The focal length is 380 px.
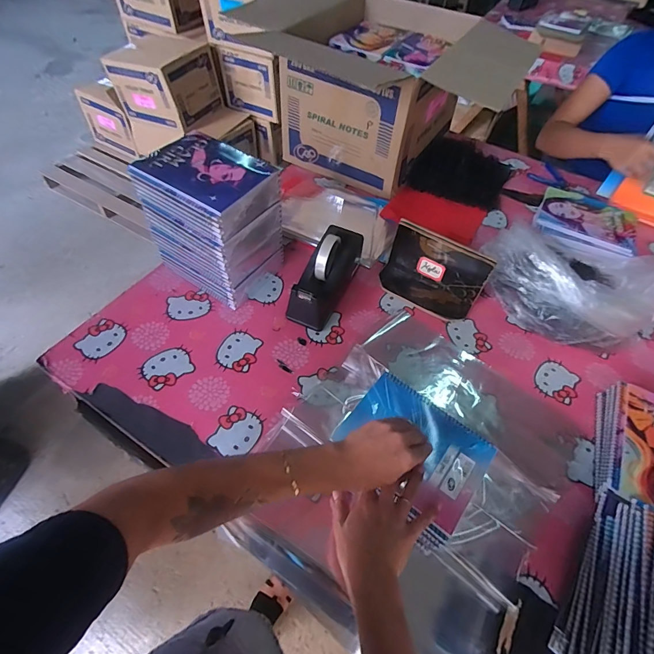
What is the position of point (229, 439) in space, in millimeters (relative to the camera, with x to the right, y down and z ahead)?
(-155, 178, 602)

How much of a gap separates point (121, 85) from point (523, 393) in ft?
8.253

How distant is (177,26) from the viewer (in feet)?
7.269

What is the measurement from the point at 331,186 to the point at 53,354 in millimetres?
745

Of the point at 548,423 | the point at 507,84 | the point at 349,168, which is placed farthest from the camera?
the point at 507,84

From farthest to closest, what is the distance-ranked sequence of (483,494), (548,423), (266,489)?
(548,423) > (483,494) > (266,489)

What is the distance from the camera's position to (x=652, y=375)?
0.717 metres

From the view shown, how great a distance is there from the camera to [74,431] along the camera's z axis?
150.1cm

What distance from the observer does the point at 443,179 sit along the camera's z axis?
3.349 ft

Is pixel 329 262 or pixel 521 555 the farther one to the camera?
pixel 329 262

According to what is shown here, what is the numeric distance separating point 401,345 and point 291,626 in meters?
1.032

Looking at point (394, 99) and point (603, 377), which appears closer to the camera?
point (603, 377)

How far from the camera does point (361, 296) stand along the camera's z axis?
2.586ft

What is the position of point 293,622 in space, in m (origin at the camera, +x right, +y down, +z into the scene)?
(-0.103, 0.920, 1.184)

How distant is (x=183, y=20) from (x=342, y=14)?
1.720 meters

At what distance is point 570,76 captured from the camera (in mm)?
1740

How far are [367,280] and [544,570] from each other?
0.564 metres

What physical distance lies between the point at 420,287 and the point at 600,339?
0.347 metres

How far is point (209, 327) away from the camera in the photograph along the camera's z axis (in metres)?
0.726

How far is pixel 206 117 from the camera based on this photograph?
2203 mm

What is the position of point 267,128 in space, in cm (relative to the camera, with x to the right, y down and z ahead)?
(-35.5, -118.4, 226.2)

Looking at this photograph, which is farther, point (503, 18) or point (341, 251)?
point (503, 18)

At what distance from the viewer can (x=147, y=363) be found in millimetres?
674
